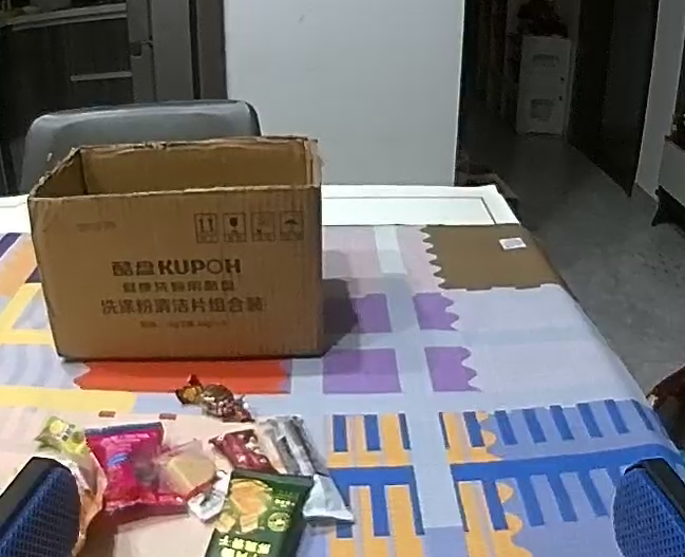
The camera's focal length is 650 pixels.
The estimated depth of the surface at (x=100, y=40) from the camera is 3.38 meters.
The surface at (x=270, y=77) and the surface at (x=86, y=30) differ in depth, and the closer of them is the surface at (x=270, y=77).
The surface at (x=270, y=77) and the surface at (x=86, y=30) sit about 2.38 meters from each other.
The depth of the surface at (x=54, y=406) is 0.49 meters.
In this image, the depth of the surface at (x=319, y=458) is roughly 0.44 meters.
The distance from the camera to the surface at (x=462, y=450) is 0.45 meters.
Along the camera's viewing axis, the surface at (x=57, y=89) is 3.50 meters out.
The distance separating the surface at (x=57, y=89) and the surface at (x=462, y=450) is roughly 3.74 meters.
